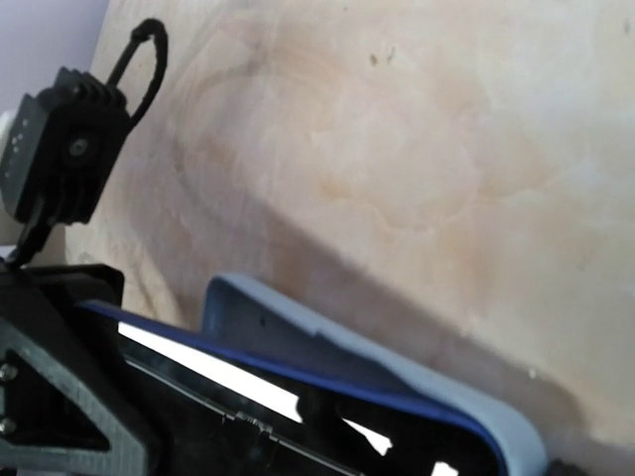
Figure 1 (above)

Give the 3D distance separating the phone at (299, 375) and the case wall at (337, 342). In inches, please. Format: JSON {"result_in": 1.4}
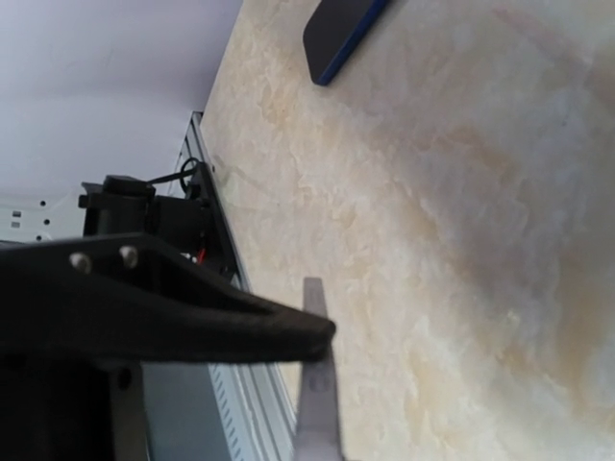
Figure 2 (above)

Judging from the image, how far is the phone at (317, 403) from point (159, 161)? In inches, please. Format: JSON {"result_in": 28.3}
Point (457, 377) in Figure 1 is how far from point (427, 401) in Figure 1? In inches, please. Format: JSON {"result_in": 0.8}
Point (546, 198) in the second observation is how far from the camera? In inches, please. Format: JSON {"result_in": 7.6}
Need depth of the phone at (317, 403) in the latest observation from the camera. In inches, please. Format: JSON {"result_in": 3.5}
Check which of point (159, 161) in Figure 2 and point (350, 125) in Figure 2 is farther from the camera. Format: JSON {"result": "point (159, 161) in Figure 2"}
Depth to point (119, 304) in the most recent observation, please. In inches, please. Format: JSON {"result_in": 3.9}
